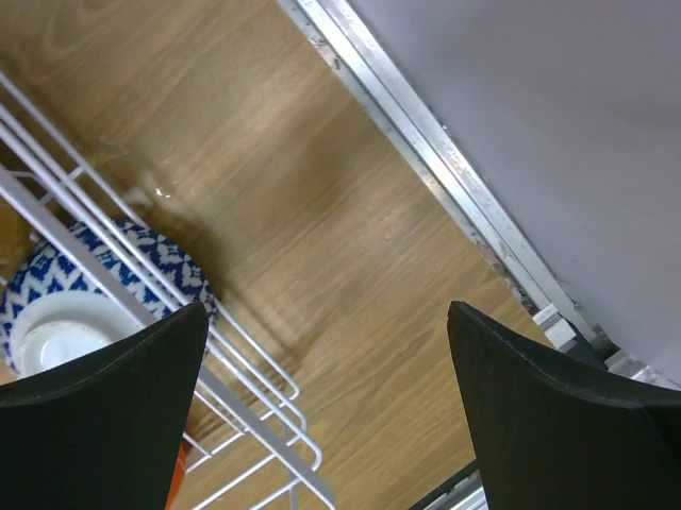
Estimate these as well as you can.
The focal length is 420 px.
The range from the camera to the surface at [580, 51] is 0.129 meters.
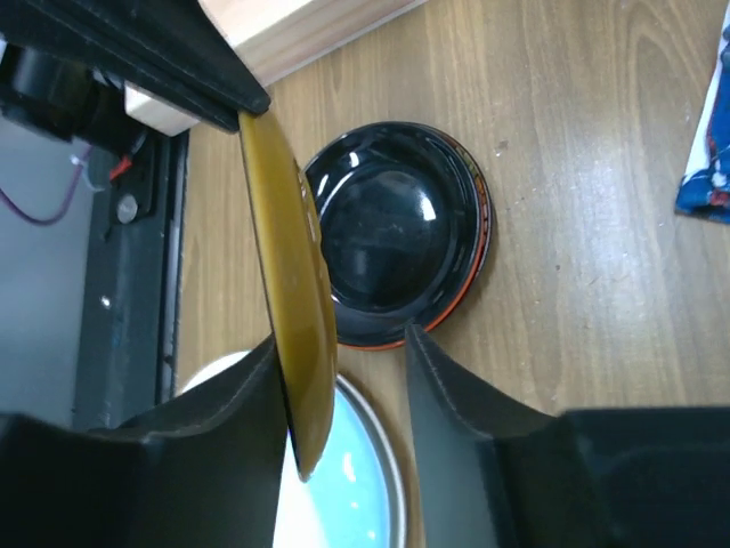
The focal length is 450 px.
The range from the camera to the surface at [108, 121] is 0.437 meters.
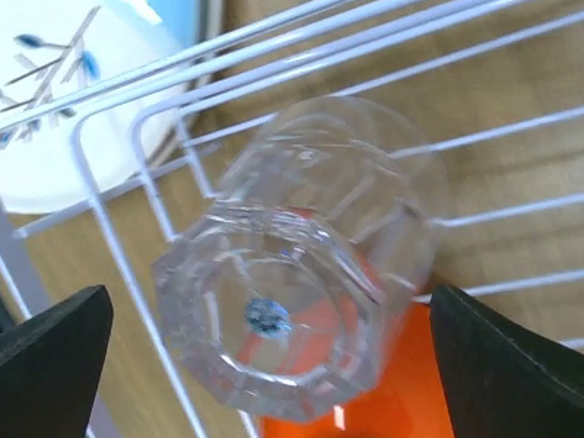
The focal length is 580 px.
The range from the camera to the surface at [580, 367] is 0.089 meters.
